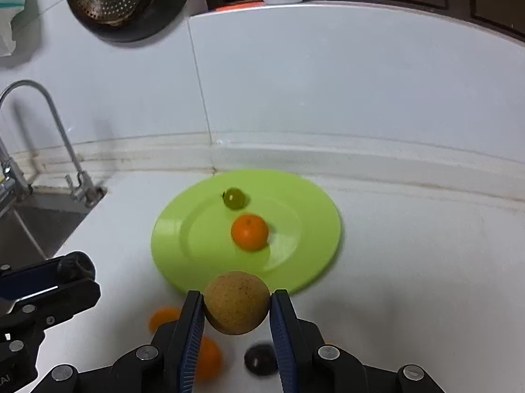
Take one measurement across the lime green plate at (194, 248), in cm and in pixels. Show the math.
Real size ≈ 21.7 cm
Opposite edges: (153, 230), (340, 230)
Size in pixels = 340 - 153 = 187 px
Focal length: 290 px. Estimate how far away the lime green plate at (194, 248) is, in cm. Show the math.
Distance = focal length · real size / size in pixels = 290 · 21.7 / 187 = 33.7 cm
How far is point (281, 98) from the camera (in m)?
0.364
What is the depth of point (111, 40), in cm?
34.7
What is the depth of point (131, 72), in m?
0.391
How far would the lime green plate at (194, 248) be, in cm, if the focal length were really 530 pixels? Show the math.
Distance = focal length · real size / size in pixels = 530 · 21.7 / 187 = 61.5 cm
